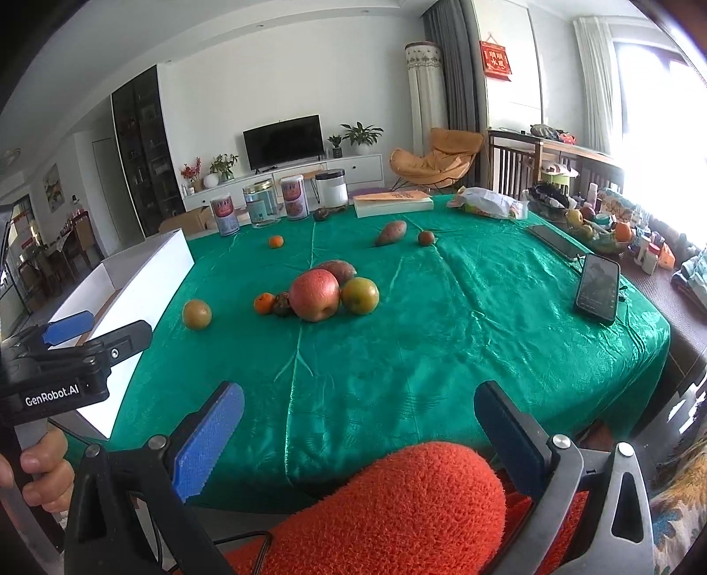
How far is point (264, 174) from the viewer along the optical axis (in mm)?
2661

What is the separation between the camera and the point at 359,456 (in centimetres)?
21.2

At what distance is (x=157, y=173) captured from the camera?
2.391 meters

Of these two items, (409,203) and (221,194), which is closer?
(409,203)

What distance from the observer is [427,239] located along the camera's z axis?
50.4 cm

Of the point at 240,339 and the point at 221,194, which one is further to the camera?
the point at 221,194

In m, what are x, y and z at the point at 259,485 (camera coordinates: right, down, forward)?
(-0.093, 0.171, 0.202)

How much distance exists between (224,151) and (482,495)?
11.375ft

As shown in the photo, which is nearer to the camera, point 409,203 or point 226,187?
point 409,203

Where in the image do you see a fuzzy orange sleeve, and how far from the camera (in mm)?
[398, 500], 132 mm

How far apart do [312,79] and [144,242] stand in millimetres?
2859

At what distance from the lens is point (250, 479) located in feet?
0.661

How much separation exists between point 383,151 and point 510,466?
10.604ft

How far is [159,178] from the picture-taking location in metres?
2.438

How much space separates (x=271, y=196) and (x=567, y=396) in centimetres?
78.0

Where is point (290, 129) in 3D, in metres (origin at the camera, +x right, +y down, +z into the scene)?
(-0.751, -1.926, 2.505)

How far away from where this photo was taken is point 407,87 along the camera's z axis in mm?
2341

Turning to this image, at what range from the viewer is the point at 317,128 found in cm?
254.2
